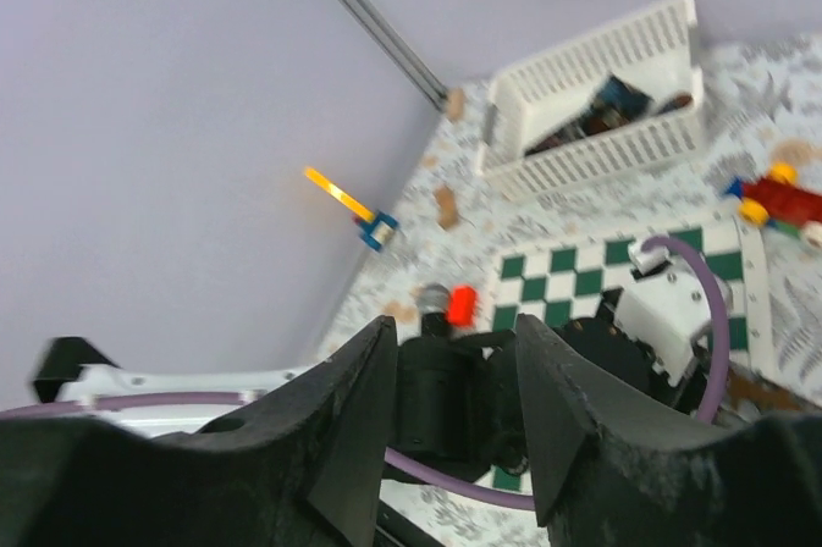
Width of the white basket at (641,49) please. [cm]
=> about 30.2 cm
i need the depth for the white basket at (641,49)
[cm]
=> about 72.6 cm
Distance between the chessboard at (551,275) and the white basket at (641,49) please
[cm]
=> about 34.4 cm
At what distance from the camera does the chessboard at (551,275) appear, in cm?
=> about 66.6 cm
